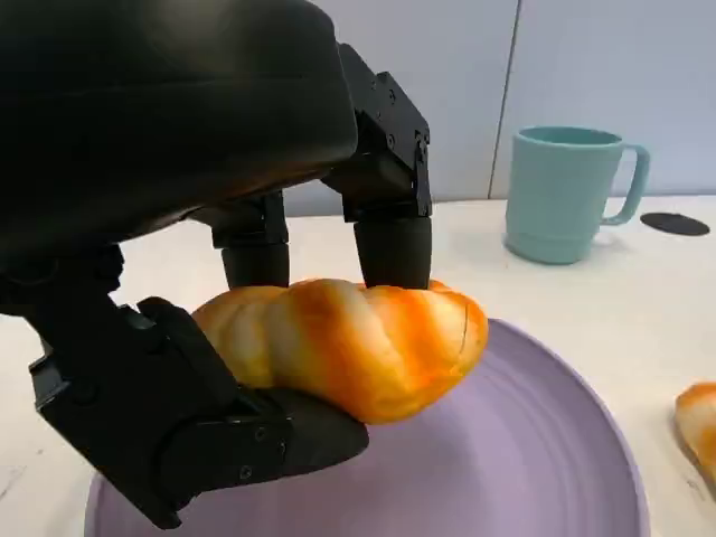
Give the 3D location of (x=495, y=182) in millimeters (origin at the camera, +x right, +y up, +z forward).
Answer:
(141, 94, 474)

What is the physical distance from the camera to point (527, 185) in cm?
33.0

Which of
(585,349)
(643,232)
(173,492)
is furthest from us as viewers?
(643,232)

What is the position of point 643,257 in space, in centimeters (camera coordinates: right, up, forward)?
(22.8, 1.0, 35.6)

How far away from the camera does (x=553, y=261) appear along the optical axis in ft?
1.131

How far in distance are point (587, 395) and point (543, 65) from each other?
0.340m

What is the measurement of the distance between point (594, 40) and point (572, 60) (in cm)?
2.4

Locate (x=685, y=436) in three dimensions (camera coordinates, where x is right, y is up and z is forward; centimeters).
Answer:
(13.6, -7.1, 18.4)

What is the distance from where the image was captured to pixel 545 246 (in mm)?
341

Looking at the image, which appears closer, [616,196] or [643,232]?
[643,232]

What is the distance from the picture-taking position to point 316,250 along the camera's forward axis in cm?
37.2

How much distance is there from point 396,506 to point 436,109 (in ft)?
1.199

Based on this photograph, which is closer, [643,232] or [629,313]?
[629,313]

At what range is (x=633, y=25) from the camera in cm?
39.2

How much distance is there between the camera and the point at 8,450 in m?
0.190

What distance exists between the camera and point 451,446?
7.47 inches

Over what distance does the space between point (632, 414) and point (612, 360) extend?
0.135 feet

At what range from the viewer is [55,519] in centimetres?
16.2

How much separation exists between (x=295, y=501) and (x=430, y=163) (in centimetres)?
36.6

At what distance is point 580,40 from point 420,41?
147 millimetres

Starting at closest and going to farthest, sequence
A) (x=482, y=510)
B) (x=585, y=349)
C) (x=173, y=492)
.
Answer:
(x=173, y=492) < (x=482, y=510) < (x=585, y=349)

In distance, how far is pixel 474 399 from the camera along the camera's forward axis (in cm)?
21.3

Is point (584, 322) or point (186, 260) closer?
point (584, 322)
